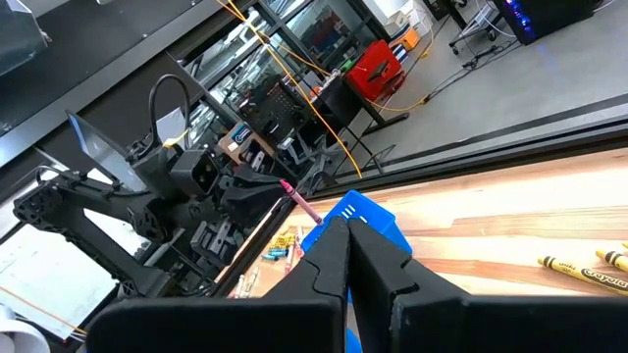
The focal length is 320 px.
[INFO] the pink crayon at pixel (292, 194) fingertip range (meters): 0.290
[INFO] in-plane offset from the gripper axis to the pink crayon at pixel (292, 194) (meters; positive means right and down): -0.045, 0.105
